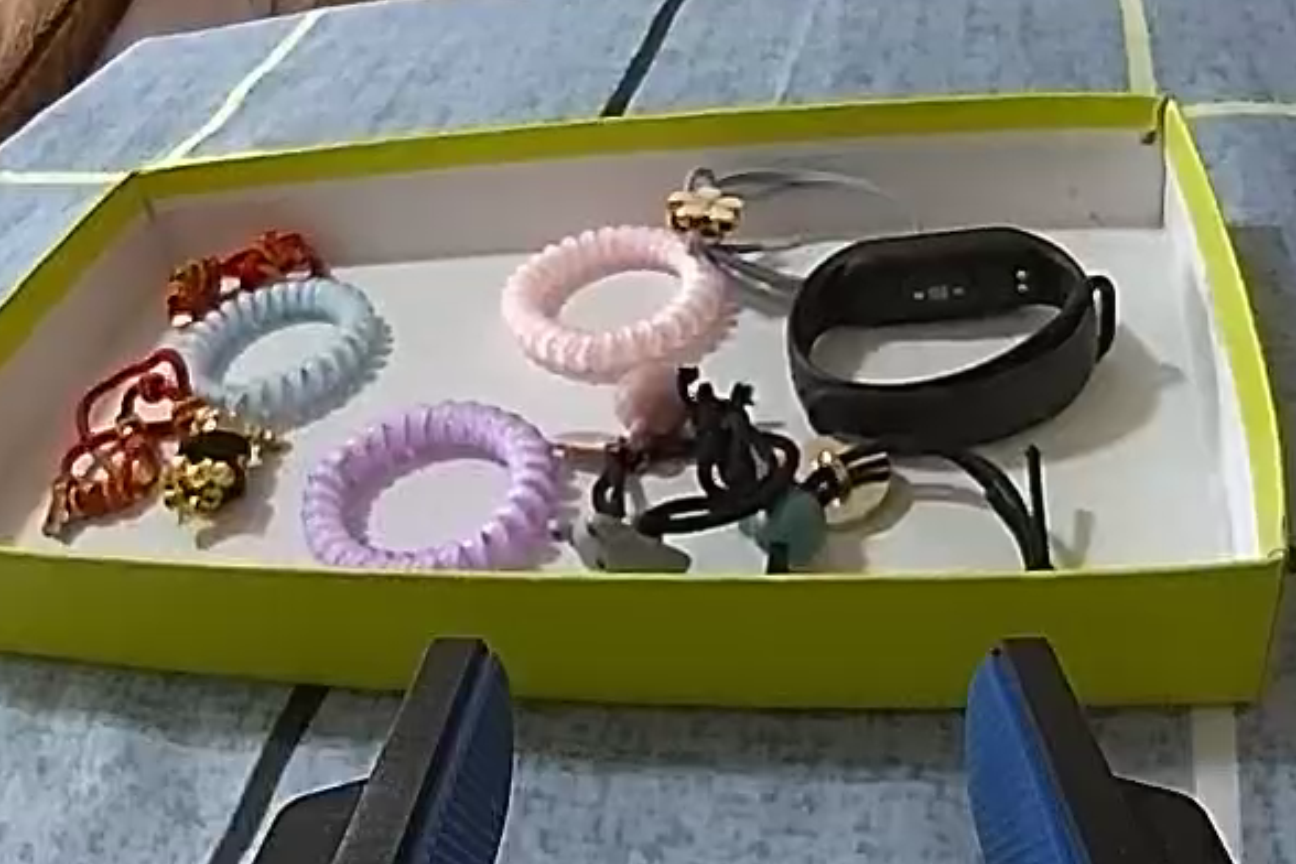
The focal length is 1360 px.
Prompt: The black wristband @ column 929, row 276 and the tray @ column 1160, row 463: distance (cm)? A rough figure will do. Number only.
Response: 7

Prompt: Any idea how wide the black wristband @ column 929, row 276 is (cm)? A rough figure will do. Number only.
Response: 7

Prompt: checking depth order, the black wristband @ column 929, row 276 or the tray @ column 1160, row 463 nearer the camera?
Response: tray

